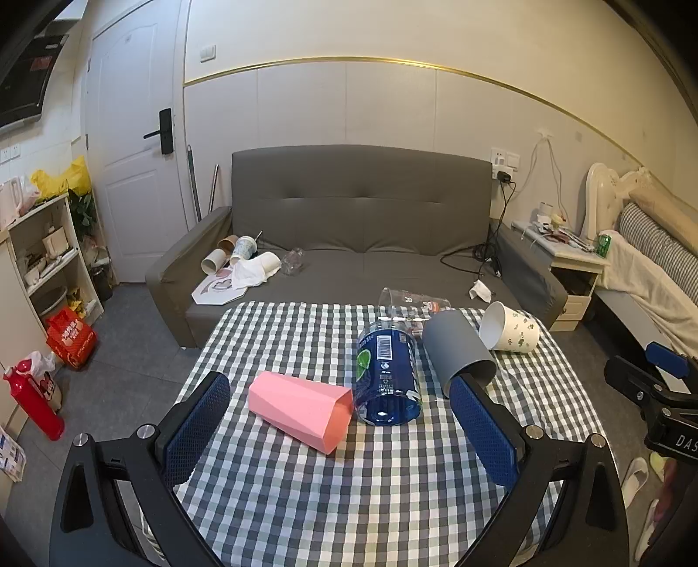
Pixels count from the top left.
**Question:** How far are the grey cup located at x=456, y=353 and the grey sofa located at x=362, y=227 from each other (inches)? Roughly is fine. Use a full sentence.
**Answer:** The distance separating the grey cup located at x=456, y=353 and the grey sofa located at x=362, y=227 is roughly 35 inches.

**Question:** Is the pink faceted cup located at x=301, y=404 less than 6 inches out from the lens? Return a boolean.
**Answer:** false

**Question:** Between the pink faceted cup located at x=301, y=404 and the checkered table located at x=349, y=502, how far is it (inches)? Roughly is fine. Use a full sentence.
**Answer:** The Euclidean distance from the checkered table located at x=349, y=502 to the pink faceted cup located at x=301, y=404 measures 4 inches.

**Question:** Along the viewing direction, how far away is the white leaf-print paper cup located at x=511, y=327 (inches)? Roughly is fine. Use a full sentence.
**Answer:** Seen from the camera, the white leaf-print paper cup located at x=511, y=327 lies at a depth of 12 inches.

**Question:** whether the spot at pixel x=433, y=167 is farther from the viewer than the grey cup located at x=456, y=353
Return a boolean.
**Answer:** true

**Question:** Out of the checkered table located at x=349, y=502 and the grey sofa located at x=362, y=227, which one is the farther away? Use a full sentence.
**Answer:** Out of the checkered table located at x=349, y=502 and the grey sofa located at x=362, y=227, the one further from the camera is the grey sofa.

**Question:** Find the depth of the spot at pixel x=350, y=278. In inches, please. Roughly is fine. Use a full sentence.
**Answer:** By my estimate, the spot at pixel x=350, y=278 is 37 inches from the camera.

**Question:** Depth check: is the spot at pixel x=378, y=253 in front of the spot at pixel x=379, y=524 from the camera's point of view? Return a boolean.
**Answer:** false

